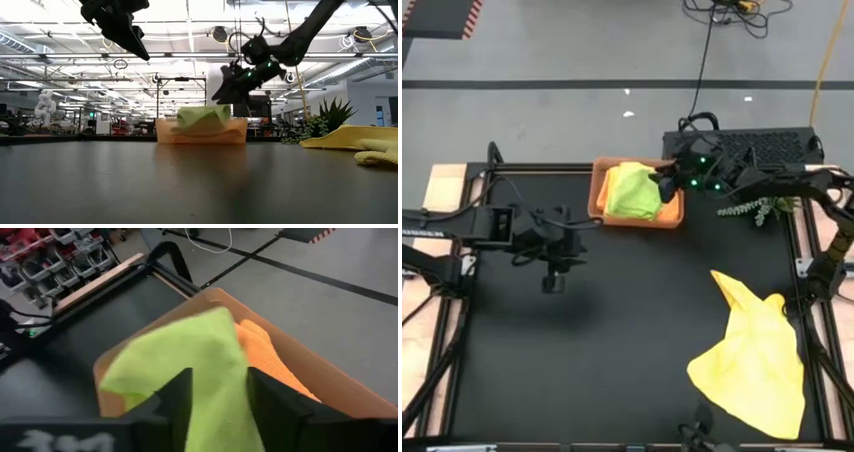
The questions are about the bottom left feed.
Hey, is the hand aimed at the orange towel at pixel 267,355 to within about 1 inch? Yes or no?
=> no
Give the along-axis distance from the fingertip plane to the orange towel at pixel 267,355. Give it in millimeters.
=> 36
